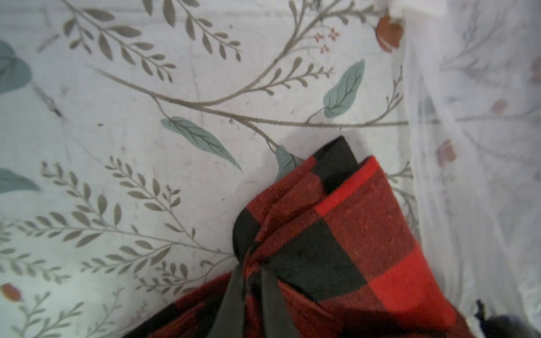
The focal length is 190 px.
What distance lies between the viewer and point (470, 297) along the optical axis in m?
0.115

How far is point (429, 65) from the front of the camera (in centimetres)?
9.5

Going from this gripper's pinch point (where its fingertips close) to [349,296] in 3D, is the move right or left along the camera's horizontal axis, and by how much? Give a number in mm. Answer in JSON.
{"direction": "right", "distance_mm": 44}

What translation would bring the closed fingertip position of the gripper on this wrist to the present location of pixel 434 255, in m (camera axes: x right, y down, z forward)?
(0.103, -0.002, 0.014)

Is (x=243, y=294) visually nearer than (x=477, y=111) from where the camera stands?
Yes

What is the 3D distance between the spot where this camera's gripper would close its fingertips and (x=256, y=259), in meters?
0.013

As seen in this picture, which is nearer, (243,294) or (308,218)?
(243,294)

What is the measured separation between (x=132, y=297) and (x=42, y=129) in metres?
0.078

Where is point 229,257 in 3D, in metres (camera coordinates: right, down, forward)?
(-0.014, 0.041, 0.092)

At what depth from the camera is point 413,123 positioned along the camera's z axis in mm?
98

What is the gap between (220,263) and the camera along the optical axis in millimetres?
92

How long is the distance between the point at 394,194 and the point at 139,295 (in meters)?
0.138

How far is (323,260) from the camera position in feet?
0.295

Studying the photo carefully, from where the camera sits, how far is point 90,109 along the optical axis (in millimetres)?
75

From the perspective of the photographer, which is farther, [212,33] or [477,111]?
[477,111]

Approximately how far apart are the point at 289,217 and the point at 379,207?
4.4 cm

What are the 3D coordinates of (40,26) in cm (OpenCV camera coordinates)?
(-7.9, -4.9, 6.9)

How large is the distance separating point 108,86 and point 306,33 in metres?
0.084

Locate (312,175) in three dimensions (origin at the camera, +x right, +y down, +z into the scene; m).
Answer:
(0.027, 0.004, 0.091)

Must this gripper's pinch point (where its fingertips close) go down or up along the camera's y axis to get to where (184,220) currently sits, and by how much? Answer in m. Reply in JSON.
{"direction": "up", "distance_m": 0.028}

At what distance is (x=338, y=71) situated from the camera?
8.7cm

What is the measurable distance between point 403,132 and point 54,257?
17.4 cm

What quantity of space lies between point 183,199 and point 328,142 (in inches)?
2.86

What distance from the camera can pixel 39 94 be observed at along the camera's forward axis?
72 millimetres

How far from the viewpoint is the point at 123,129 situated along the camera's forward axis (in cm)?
7.8
